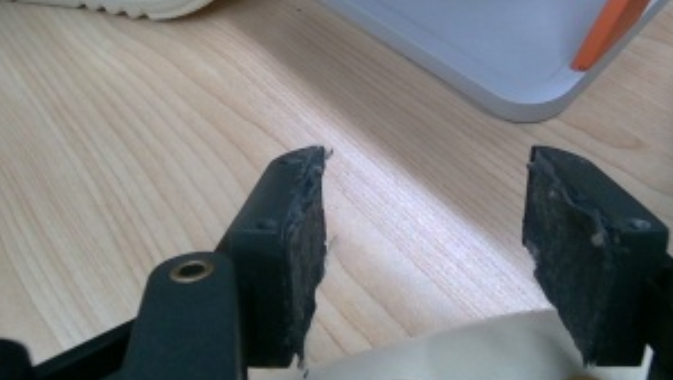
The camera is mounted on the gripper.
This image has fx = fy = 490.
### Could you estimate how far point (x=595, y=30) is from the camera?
18 centimeters from the camera.

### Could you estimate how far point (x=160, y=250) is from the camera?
21 centimeters from the camera.

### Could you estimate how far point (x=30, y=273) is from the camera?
22 centimeters from the camera.

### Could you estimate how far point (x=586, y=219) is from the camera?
7 centimeters from the camera.

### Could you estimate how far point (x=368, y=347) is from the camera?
17 centimeters from the camera.

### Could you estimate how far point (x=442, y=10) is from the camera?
22 centimeters from the camera.

